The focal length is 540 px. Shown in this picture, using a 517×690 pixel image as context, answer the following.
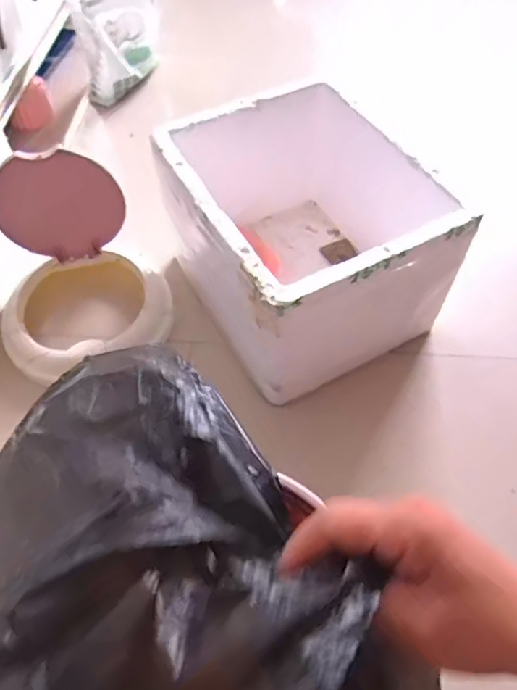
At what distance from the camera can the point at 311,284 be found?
549 millimetres

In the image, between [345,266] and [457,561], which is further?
[345,266]

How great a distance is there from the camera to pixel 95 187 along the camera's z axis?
0.741 m

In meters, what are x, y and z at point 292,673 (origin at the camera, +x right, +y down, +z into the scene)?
(0.013, 0.122, 0.202)

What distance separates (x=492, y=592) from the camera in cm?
22.0

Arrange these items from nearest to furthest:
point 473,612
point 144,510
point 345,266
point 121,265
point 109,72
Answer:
1. point 473,612
2. point 144,510
3. point 345,266
4. point 121,265
5. point 109,72

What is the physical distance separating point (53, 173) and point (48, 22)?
56.9 centimetres

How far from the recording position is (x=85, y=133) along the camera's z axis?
4.263 ft

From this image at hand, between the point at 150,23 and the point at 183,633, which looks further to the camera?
the point at 150,23

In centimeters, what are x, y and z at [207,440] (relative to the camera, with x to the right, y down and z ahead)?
(-3.0, 5.6, 31.9)

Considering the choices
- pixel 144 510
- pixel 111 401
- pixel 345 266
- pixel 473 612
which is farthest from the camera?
pixel 345 266

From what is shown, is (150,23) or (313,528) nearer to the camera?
(313,528)

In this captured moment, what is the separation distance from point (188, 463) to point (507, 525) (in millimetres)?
588

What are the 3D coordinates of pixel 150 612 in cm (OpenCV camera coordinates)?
(-4.3, 10.8, 22.0)

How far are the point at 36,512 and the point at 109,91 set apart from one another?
3.293ft

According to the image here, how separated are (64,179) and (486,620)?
70.0cm

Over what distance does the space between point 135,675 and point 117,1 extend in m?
1.149

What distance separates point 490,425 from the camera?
715 mm

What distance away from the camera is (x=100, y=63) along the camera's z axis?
1054mm

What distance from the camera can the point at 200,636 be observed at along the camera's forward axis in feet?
0.691

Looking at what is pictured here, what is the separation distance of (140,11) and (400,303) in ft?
2.694

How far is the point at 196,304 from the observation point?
0.843 meters

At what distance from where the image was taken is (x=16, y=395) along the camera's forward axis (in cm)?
74.7
